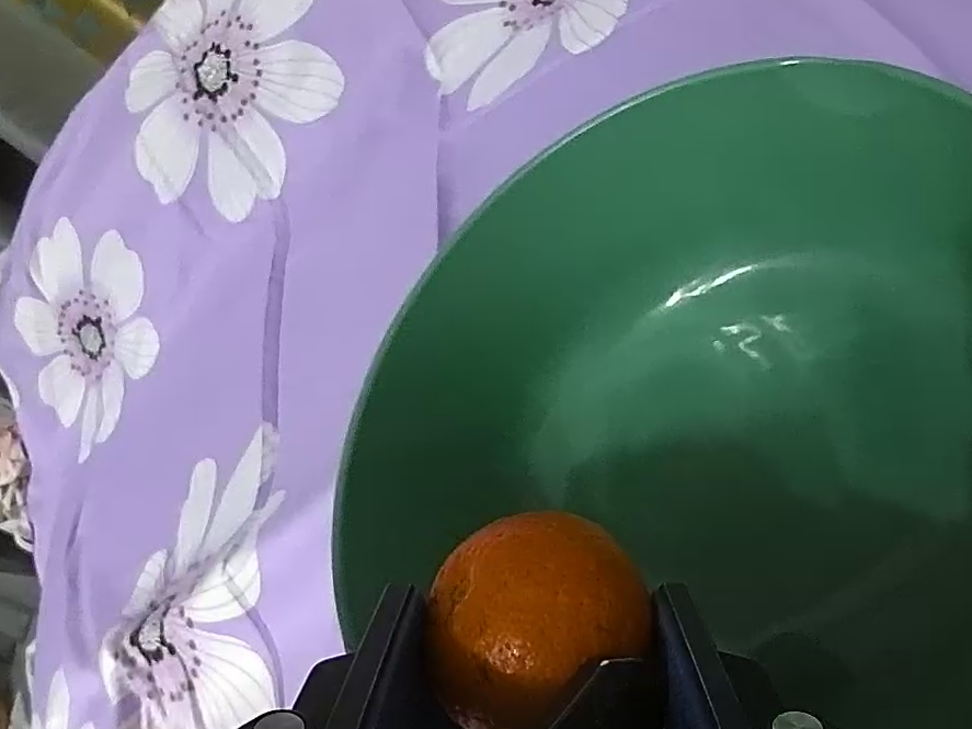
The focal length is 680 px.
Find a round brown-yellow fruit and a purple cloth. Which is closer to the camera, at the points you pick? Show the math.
Round brown-yellow fruit: pixel (534, 597), depth ≈ 9.7 cm
Purple cloth: pixel (321, 48), depth ≈ 44.5 cm
Depths: 9.7 < 44.5
Closer: round brown-yellow fruit
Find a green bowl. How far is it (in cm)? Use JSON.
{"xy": [814, 331], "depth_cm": 18.7}
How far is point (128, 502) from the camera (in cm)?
47.9
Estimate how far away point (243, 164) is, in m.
0.494
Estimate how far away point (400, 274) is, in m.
0.340
